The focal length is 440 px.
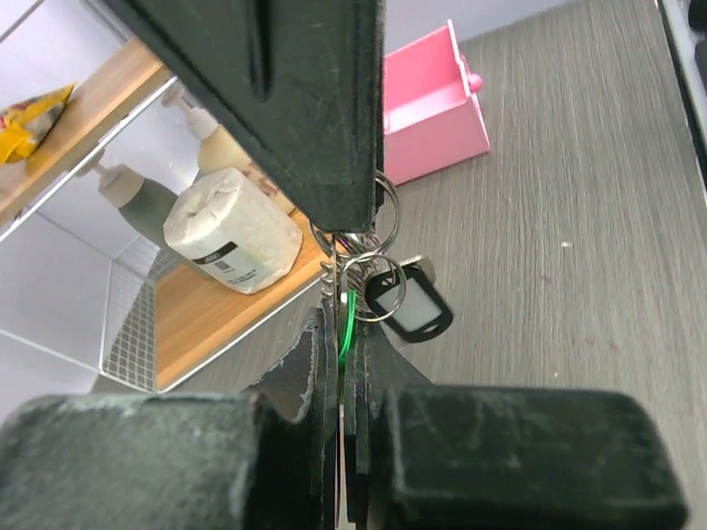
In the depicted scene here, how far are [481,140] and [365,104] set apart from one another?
1.283 ft

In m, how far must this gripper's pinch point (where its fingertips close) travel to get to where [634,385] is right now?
0.235

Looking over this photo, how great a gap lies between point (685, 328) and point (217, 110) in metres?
0.322

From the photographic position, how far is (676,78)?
0.387m

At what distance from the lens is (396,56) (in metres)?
0.517

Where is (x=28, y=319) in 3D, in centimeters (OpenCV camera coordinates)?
(-42.4, 6.8, 55.7)

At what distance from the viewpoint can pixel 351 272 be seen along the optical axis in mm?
135

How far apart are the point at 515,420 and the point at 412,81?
1.861ft

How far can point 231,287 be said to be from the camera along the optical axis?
1.638 ft

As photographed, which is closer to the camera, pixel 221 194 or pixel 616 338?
pixel 616 338

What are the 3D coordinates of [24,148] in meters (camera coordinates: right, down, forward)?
(-0.292, -0.105, 0.380)

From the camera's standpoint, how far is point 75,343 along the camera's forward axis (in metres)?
0.597

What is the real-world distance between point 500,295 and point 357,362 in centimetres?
29.2

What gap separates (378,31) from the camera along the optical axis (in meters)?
0.078

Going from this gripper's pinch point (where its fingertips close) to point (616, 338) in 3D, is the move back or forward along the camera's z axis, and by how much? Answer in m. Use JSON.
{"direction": "forward", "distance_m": 0.150}

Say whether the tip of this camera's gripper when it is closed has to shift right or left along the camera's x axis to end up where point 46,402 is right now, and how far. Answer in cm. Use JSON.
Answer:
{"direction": "left", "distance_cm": 2.1}

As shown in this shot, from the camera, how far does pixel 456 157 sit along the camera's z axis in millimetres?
459

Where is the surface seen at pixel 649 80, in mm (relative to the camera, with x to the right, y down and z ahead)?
(276, -176, 401)

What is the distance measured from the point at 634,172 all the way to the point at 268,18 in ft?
1.242

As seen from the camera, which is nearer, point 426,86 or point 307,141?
point 307,141

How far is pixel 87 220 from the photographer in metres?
0.567

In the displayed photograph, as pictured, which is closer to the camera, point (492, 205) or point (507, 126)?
point (492, 205)

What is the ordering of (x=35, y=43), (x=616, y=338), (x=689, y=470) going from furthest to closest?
(x=35, y=43) → (x=616, y=338) → (x=689, y=470)

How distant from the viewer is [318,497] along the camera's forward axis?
66 millimetres

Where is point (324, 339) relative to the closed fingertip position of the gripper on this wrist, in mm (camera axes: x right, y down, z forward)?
(-4, 0, -38)

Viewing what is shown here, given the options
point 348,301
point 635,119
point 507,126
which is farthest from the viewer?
point 507,126

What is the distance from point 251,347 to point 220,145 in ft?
0.738
